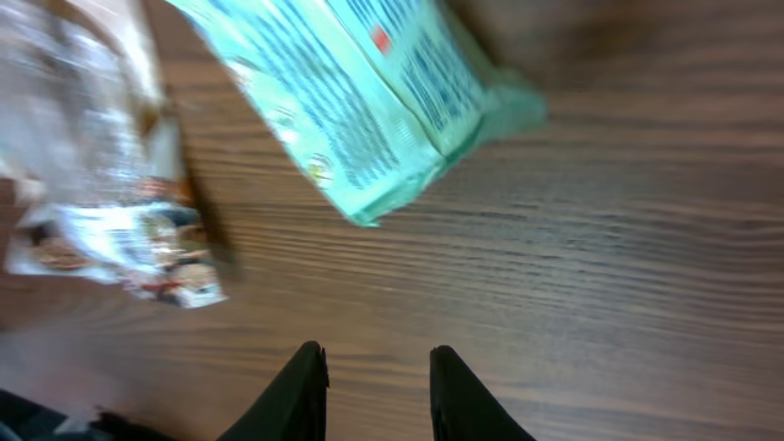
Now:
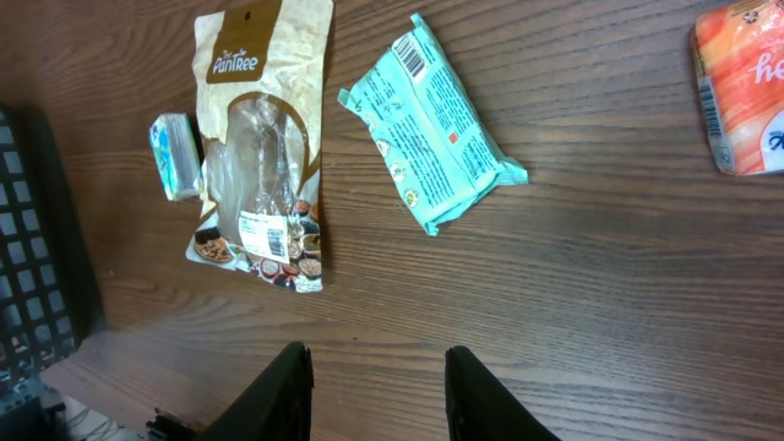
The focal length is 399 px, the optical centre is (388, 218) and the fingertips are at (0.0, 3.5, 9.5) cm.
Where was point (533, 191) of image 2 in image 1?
[553, 133]
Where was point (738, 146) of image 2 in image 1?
out of view
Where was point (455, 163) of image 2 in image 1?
[392, 95]
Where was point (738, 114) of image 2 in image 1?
out of view
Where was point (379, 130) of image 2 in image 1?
[227, 38]
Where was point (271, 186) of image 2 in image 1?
[88, 161]
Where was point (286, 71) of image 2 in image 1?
out of view
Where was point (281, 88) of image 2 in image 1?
out of view
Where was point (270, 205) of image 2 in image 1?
[94, 193]
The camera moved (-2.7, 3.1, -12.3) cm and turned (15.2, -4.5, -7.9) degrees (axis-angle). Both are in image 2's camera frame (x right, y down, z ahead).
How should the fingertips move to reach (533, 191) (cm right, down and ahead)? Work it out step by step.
In image 1: (553, 133)
Lens distortion: small
With the camera's turn undone = (553, 133) rotated by (-15.2, 4.5, 7.9) degrees = (592, 265)
Disparity in y = 265 - 191 = 74 px
Pixels from centre = 265 - 218 = 47 px
Depth = (focal length * move down - pixels from centre * move ahead) / disparity = (399 * 3.1 - 47 * (-12.3)) / 74 = (1236.9 - (-578.1)) / 74 = 1815 / 74 = 24.5 cm
Right of the camera = (x - centre x) * depth / focal length = (533 - 388) * 24.5 / 399 = 8.9 cm
Down from the camera = (y - centre y) * depth / focal length = (191 - 218) * 24.5 / 399 = -1.7 cm
Offset = (right, down, depth) - fingertips = (8.9, -1.7, 24.5) - (0.0, 3.5, 9.5) = (8.9, -5.2, 15.0) cm
Between the fingers? no
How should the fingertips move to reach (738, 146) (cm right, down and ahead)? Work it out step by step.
In image 1: out of view, so can't triangulate
Depth by eye ≈ 17.6 cm
Right of the camera ≈ 15.6 cm
Down from the camera ≈ -3.2 cm
Offset = (right, down, depth) - fingertips = (15.6, -3.2, 17.6) - (0.0, 3.5, 9.5) = (15.6, -6.7, 8.1) cm
Between the fingers? no
